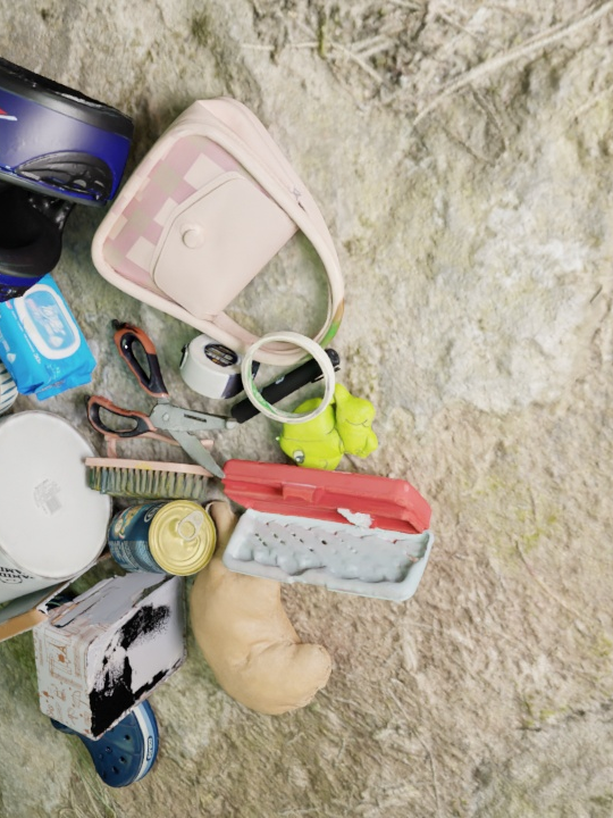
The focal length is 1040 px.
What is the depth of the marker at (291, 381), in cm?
98.2
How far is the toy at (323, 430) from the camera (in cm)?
96.3
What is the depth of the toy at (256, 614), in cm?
108.0
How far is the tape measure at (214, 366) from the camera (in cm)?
99.3
